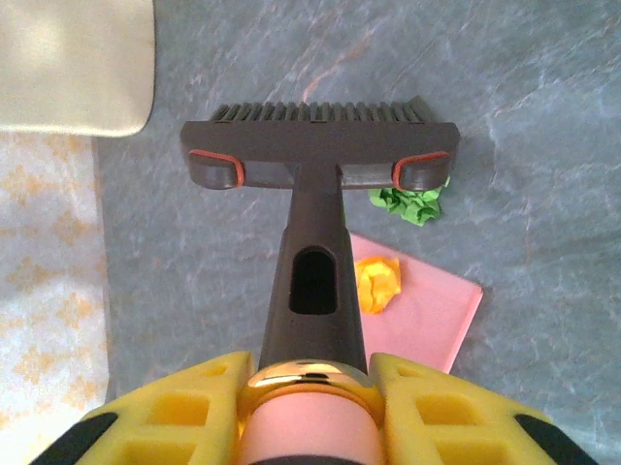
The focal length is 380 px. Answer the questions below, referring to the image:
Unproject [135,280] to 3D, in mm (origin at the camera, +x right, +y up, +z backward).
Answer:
(-264, -75, -556)

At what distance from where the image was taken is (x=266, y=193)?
36.4 cm

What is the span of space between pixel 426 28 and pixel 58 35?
1.225 feet

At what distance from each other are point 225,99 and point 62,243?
434 millimetres

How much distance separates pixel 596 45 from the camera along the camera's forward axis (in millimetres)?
196

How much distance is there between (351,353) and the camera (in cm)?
8.1

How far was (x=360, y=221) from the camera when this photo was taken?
29.7 centimetres

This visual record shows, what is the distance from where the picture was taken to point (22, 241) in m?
0.59

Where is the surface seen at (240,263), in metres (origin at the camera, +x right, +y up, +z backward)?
(-0.078, -0.035, -0.396)

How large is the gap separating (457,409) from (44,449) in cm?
77.7

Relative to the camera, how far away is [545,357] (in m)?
0.22

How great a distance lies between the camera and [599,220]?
0.657 ft

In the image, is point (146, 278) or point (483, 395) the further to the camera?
point (146, 278)

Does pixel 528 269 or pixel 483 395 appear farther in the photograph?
pixel 528 269

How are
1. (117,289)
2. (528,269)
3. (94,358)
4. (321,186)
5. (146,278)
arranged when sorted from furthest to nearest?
1. (94,358)
2. (117,289)
3. (146,278)
4. (528,269)
5. (321,186)

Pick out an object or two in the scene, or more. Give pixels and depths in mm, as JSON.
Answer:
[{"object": "dark brush", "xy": [319, 156], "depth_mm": 174}]

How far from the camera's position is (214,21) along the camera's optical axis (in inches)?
15.65

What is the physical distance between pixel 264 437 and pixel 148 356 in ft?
1.83
